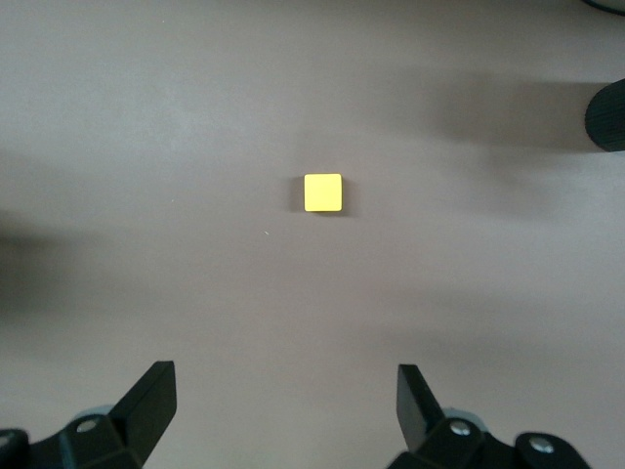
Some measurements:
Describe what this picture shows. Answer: A small yellow block sits on a plain grey surface, with two black gripper fingers at the bottom and a dark rounded object partly in view at the right edge.
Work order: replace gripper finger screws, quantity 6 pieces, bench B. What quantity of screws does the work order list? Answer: 6 pieces
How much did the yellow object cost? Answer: Can't tell from the photo
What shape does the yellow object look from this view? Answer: Square with slightly rounded corners
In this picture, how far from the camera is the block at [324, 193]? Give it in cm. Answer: Roughly 51.0 centimeters
